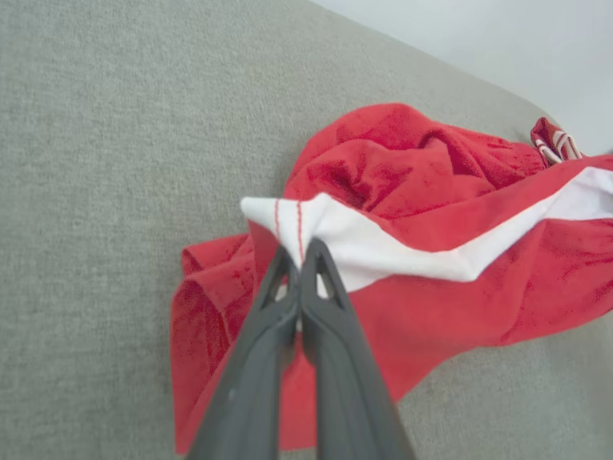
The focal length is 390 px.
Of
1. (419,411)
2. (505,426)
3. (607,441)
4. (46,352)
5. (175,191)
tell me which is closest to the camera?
(46,352)

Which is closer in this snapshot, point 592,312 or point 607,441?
point 592,312

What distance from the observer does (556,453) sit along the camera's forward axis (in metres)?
0.24

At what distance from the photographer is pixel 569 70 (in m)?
0.80

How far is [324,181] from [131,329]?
97mm

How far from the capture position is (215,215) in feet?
0.54

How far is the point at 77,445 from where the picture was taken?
0.11 meters

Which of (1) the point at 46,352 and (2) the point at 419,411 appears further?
(2) the point at 419,411

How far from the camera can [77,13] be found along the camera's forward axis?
0.18 meters

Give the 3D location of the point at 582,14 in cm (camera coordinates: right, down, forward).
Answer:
(48.1, -37.5, 66.6)

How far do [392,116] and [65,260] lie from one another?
0.547 feet

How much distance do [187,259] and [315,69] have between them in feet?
0.57

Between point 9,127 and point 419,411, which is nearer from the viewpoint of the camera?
point 9,127

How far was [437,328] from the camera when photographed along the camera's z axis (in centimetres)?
16.2

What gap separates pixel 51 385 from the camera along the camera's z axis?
11.2cm

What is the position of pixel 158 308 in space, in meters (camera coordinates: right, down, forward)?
(-0.052, 0.027, 0.136)

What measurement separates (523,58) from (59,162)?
2.713ft

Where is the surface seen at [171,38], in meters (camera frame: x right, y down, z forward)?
(-0.072, -0.102, 0.201)

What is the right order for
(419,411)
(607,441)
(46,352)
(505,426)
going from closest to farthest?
(46,352), (419,411), (505,426), (607,441)

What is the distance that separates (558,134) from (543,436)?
0.964ft

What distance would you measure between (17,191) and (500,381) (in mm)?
248

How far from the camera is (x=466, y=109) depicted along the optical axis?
1.272 ft

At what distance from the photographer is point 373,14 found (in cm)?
56.0
